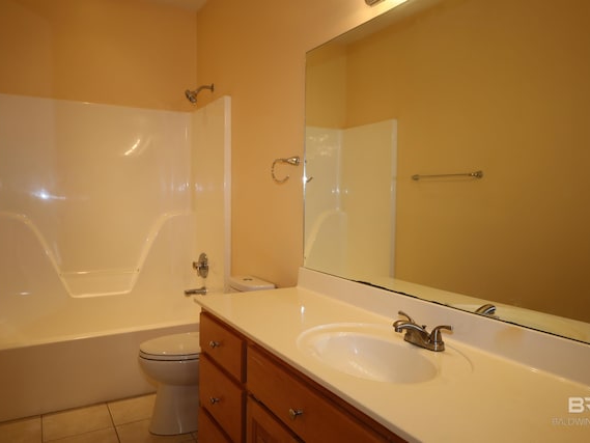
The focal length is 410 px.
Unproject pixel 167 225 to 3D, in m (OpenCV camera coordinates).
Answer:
(-1.01, 0.03, 3.30)

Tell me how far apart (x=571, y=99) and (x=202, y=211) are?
2585mm

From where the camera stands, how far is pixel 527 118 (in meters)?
1.11

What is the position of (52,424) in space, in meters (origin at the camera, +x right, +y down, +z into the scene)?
(-1.28, 1.08, 2.22)

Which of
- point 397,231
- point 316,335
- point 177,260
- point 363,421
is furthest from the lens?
point 177,260

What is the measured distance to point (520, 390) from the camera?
0.89 metres

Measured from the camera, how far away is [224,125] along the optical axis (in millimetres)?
2752

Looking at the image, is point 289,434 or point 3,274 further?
point 3,274

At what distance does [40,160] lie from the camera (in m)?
2.92

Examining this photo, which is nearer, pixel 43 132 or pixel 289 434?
pixel 289 434

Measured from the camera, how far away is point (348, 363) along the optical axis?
50.4 inches

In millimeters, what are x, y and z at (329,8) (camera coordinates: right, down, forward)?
(152, -937, 1813)

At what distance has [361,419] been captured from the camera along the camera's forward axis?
2.80 feet

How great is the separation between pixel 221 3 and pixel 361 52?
1.63 m

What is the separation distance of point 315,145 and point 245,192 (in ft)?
2.45

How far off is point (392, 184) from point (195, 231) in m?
2.13

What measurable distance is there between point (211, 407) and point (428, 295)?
956 mm

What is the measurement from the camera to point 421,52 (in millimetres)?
1469

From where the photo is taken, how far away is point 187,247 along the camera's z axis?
11.0ft

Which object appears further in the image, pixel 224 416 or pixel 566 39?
pixel 224 416

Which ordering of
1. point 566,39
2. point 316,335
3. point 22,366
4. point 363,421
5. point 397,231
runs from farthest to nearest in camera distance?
point 22,366 > point 397,231 > point 316,335 > point 566,39 > point 363,421

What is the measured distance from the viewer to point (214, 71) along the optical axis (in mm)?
3040

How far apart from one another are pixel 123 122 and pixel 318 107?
73.8 inches
